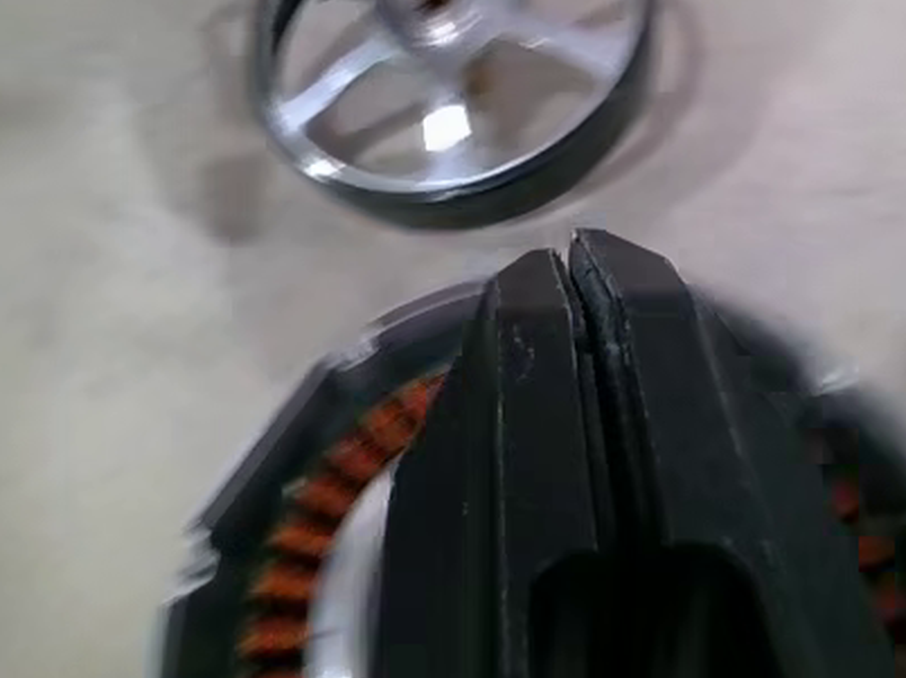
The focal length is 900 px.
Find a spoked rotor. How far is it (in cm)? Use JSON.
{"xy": [456, 64], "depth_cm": 17.2}
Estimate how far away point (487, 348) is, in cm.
7.4
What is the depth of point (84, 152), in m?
0.207
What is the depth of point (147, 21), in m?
0.237
